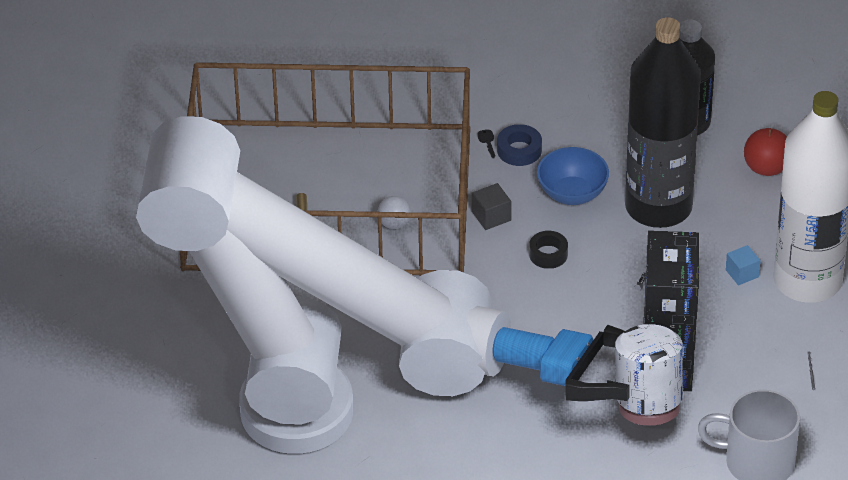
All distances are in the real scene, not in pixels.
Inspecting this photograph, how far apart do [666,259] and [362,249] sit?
36.7 centimetres

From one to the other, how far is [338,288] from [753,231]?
25.30 inches

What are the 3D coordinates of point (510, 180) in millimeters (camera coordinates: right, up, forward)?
(113, 78, 4378)

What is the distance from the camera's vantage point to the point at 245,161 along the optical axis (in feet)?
14.47

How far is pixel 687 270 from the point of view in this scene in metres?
4.00

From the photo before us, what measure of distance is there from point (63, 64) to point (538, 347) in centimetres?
89.3

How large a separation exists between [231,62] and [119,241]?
0.36 metres

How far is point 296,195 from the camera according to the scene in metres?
4.35

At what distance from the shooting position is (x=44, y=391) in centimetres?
413.1

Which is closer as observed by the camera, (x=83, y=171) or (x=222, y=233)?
(x=222, y=233)

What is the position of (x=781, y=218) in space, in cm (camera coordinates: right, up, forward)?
(44.4, 2.7, 415.5)

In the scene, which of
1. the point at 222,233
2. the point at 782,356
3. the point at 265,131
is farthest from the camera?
the point at 265,131

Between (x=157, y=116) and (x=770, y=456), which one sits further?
(x=157, y=116)

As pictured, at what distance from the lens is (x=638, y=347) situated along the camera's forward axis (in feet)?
12.99

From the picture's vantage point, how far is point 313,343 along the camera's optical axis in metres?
3.99

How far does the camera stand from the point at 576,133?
14.560ft

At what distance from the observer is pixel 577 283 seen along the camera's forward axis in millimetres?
4247
